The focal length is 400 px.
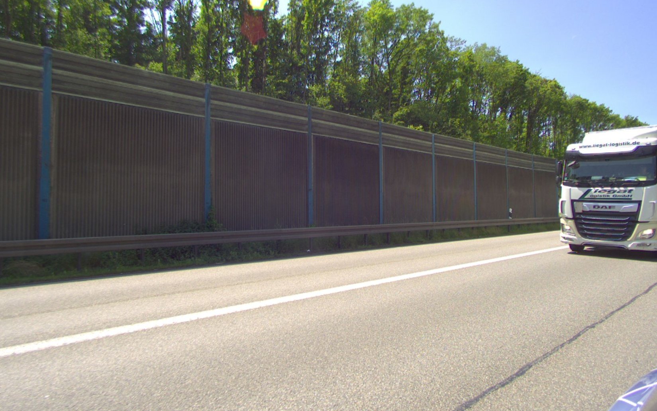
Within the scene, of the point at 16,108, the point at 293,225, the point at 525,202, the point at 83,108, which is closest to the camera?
the point at 16,108

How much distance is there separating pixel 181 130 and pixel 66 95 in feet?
9.36

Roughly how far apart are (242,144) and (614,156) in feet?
36.6

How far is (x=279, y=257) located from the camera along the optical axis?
10.8 m

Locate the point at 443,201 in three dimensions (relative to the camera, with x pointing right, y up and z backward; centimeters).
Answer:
(573, 19, -2005)

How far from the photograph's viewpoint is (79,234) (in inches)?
366

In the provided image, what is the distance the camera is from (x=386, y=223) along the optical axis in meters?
17.1

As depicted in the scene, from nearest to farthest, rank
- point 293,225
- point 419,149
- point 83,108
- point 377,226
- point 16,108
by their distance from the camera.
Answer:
1. point 16,108
2. point 83,108
3. point 293,225
4. point 377,226
5. point 419,149

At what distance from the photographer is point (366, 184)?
16.3 m

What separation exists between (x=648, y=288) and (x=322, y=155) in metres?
10.0

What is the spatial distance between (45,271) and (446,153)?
17.7m

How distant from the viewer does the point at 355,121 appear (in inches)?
634

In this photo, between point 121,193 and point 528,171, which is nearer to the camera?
point 121,193

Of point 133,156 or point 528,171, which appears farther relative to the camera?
point 528,171

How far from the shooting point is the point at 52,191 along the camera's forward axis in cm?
903

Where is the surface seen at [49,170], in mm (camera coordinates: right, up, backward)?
(-6526, 783, -8999)

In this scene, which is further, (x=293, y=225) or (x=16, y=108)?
(x=293, y=225)

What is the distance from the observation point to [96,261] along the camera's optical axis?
921 cm

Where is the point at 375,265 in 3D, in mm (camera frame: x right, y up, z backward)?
(1116, -1390, -9571)

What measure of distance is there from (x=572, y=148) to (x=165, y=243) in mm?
12429

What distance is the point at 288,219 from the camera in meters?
13.6

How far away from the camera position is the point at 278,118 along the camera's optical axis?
13470mm

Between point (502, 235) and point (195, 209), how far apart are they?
570 inches
